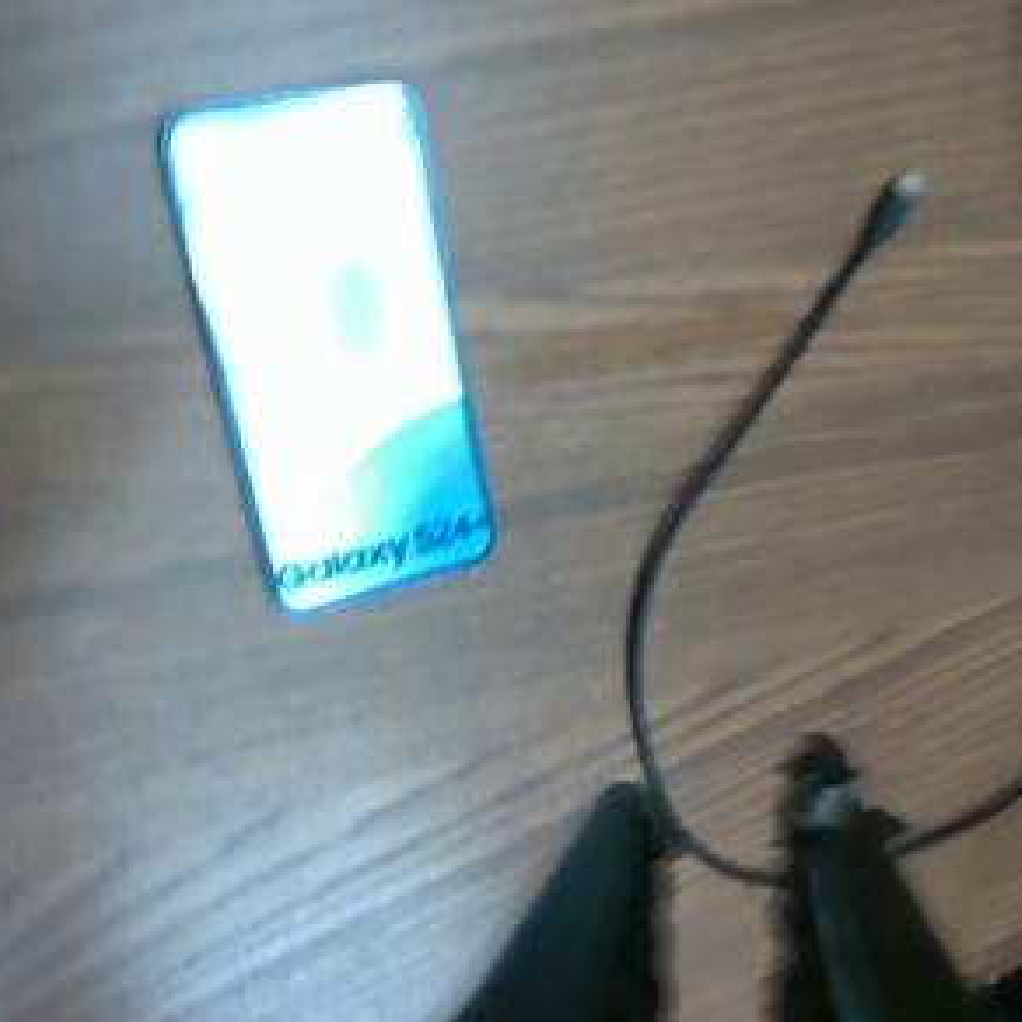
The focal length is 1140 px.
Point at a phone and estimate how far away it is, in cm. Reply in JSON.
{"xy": [299, 166], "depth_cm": 34.7}
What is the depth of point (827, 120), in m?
0.443
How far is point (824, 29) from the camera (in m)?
0.436
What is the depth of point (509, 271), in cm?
39.3
